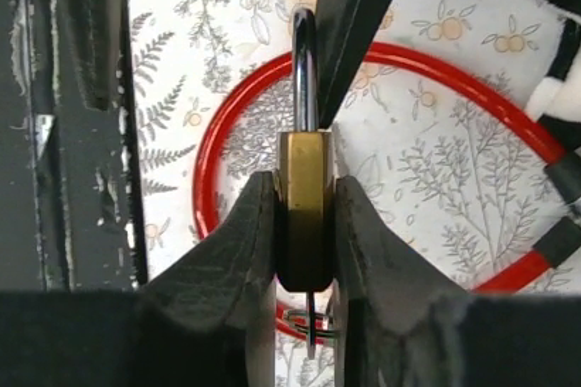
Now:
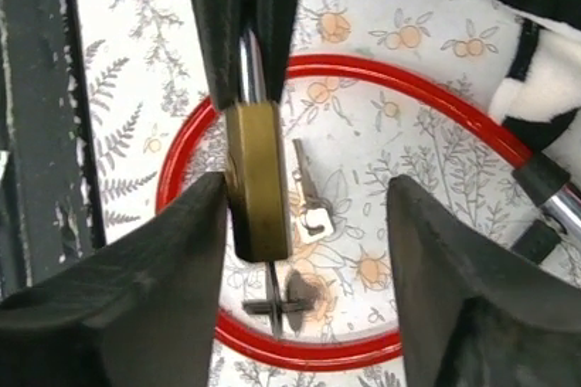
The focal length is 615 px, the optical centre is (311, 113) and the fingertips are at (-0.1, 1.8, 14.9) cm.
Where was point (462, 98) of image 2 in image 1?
[500, 93]
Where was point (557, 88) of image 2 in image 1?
out of view
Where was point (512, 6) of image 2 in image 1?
[557, 5]
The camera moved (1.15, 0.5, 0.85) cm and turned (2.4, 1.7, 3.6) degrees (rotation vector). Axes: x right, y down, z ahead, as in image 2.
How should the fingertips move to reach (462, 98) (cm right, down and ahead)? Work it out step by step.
Same point in image 1: (500, 93)
Lens distortion: small
With the camera's turn undone = (500, 93) rotated by (-2.4, -1.7, -3.6) degrees = (479, 108)
Disparity in x = 479 - 462 = 17 px
Pixels from centre = 479 - 311 = 168 px
Depth = (focal length * move right - pixels from centre * move ahead) / disparity = (615 * 1.15 - 168 * 0.85) / 17 = (707.25 - 142.8) / 17 = 564.45 / 17 = 33.2 cm
Right of the camera = (x - centre x) * depth / focal length = (462 - 311) * 33.2 / 615 = 8.2 cm
Down from the camera = (y - centre y) * depth / focal length = (98 - 113) * 33.2 / 615 = -0.8 cm
From the fingertips = (right, down, depth) - fingertips = (8.2, -0.8, 33.2) - (-0.1, 1.8, 14.9) = (8.3, -2.6, 18.3) cm
Between the fingers? no
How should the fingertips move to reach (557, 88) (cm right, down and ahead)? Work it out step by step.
Same point in image 1: out of view, so can't triangulate
Depth by eye ~ 29.4 cm
Right of the camera = (x - centre x) * depth / focal length = (557 - 311) * 29.4 / 615 = 11.8 cm
Down from the camera = (y - centre y) * depth / focal length = (88 - 113) * 29.4 / 615 = -1.2 cm
From the fingertips = (right, down, depth) - fingertips = (11.8, -1.2, 29.4) - (-0.1, 1.8, 14.9) = (11.9, -3.0, 14.5) cm
Between the fingers? no
